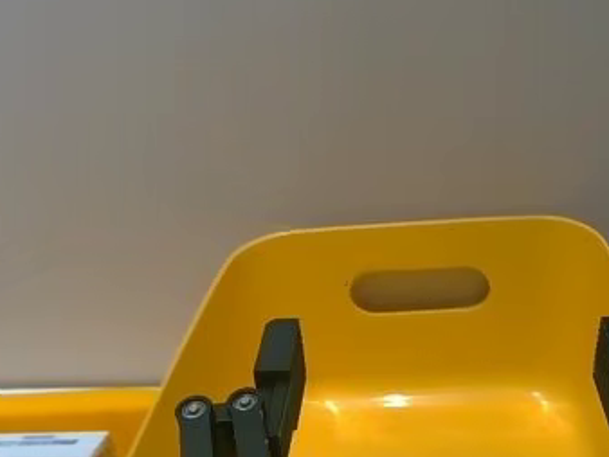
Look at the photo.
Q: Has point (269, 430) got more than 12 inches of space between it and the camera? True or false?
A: false
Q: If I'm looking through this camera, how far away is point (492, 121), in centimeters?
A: 35.3 centimeters
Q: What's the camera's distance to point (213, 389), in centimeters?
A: 35.5 centimeters
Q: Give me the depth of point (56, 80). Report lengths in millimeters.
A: 392 millimeters
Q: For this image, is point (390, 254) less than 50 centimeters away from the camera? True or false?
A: true
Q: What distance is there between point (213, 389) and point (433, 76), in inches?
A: 7.4 inches
